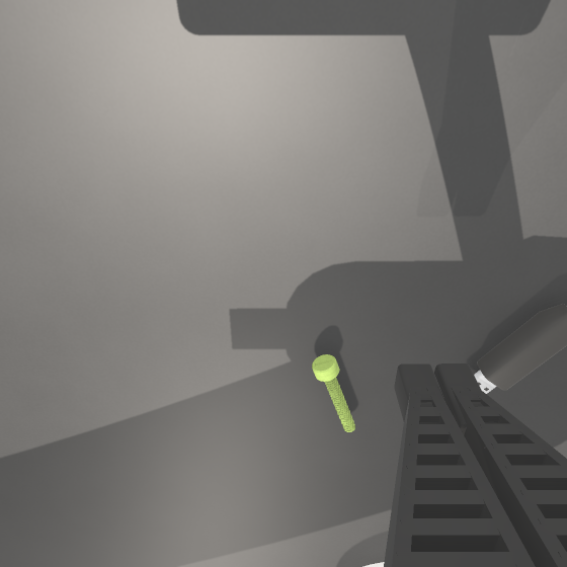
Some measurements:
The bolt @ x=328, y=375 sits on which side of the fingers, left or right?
left

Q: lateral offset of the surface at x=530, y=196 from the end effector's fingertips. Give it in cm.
2.5 cm to the right

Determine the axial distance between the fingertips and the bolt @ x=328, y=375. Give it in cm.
1.6 cm

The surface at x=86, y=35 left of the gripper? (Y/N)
Y

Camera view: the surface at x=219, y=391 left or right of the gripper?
left

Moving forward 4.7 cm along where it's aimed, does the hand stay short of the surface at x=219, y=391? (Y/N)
N

